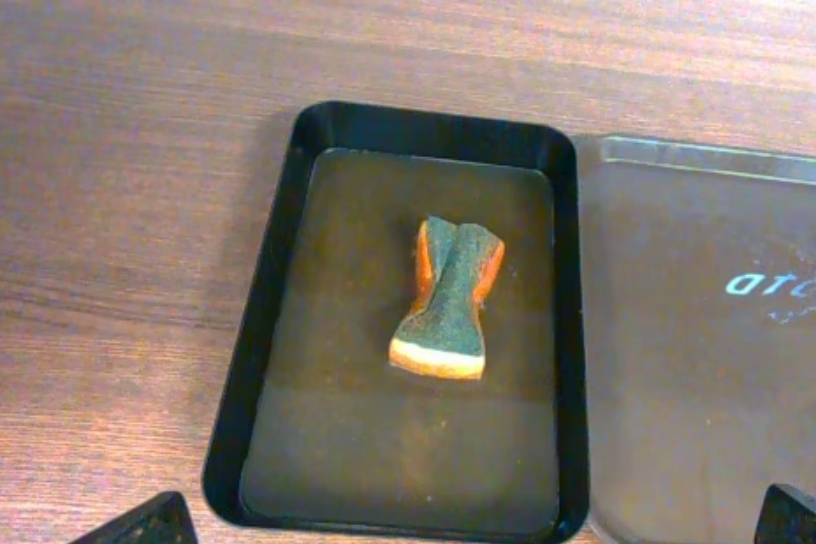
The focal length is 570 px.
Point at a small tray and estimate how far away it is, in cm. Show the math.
Pixel: (363, 448)
Opposite edges: (247, 311), (581, 334)
Size in pixels = √((581 − 247)² + (334 − 311)²) = 335 px
Actual size ≈ 19.3 cm
Depth = focal length × actual size ÷ size in pixels = 570 × 19.3 ÷ 335 = 32.8 cm
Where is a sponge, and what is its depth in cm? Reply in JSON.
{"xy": [437, 345], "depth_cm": 31.9}
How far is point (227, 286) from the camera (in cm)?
35.6
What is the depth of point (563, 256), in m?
0.379
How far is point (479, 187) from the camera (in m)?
0.411
